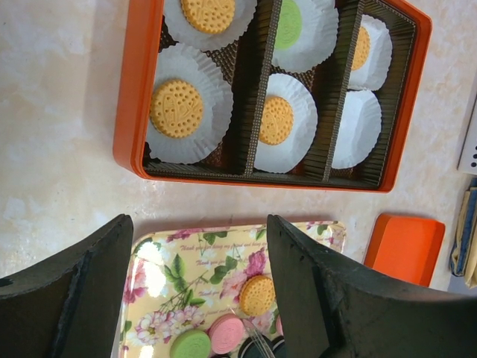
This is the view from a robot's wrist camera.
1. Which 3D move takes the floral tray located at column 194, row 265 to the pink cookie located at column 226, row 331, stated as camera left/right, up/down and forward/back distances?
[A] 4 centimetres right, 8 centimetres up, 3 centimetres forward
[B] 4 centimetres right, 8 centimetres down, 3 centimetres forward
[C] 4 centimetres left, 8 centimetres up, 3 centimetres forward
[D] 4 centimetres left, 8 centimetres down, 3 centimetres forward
B
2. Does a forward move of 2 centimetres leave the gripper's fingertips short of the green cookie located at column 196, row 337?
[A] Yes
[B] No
B
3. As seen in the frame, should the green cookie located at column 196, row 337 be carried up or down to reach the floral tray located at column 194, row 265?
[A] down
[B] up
B
